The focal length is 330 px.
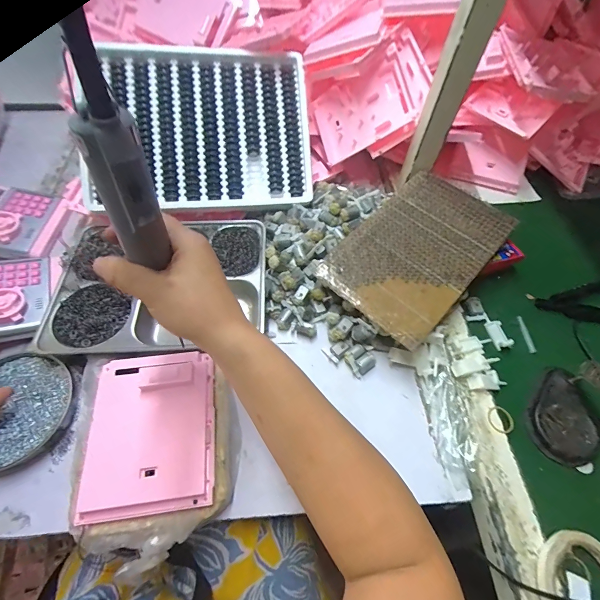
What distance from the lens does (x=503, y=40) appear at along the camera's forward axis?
0.548 meters

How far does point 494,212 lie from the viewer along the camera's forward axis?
488 millimetres

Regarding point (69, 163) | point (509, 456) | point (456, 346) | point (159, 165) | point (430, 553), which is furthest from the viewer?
point (69, 163)

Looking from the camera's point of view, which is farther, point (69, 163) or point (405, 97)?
point (69, 163)

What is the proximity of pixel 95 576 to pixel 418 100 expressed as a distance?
786 millimetres

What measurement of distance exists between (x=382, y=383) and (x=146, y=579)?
0.371 m

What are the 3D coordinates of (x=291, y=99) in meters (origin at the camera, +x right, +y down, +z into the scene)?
(-0.014, -0.332, 0.550)

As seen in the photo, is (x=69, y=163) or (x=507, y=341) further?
(x=69, y=163)

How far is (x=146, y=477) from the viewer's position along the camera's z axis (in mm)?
327

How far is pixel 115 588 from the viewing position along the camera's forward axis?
379 millimetres

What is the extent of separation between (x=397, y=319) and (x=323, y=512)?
242 millimetres

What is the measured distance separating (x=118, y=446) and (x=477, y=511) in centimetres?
39.7

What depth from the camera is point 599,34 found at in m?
0.568

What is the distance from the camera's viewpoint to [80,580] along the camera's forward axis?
392 millimetres

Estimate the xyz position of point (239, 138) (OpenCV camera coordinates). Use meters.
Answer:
(-0.097, -0.258, 0.531)

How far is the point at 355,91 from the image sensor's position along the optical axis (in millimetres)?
563

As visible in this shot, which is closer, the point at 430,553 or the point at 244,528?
the point at 430,553

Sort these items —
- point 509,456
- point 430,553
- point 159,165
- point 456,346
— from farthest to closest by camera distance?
point 159,165 > point 456,346 > point 509,456 > point 430,553

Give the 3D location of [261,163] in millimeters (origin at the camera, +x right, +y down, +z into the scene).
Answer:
(-64, -224, 542)

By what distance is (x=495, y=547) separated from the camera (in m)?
0.351

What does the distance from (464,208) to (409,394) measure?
0.934ft

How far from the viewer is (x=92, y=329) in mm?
423

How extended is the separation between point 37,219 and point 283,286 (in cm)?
41.7
